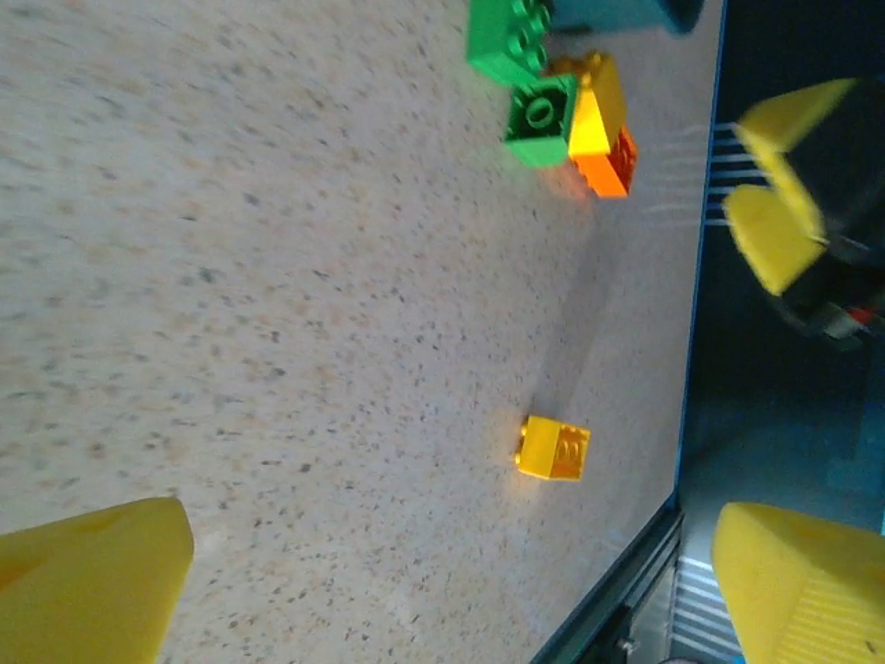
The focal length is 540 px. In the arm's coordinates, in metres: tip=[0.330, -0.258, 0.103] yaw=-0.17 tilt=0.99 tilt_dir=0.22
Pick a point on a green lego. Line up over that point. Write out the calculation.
Green lego: pixel (505, 33)
Where the gripper would land: (177, 428)
Offset right in the picture ~ 0.133 m
Offset up in the picture ~ 0.135 m
Picture right, in the arm's axes = (cos(yaw), sin(yaw)) = (cos(-0.17), sin(-0.17)) = (0.986, -0.169)
Picture up, in the arm's axes = (-sin(yaw), cos(yaw)) = (0.169, 0.986)
Move = offset right * picture right + offset up * picture up = 0.133 * (0.986, -0.169) + 0.135 * (0.169, 0.986) = (0.154, 0.111) m
Goal = tip + move = (0.330, -0.258) + (0.154, 0.111) = (0.484, -0.147) m
Distance to move = sqrt(0.154**2 + 0.111**2) = 0.190 m
Lined up to begin with (within 0.02 m)? 0.190 >= 0.02, so no
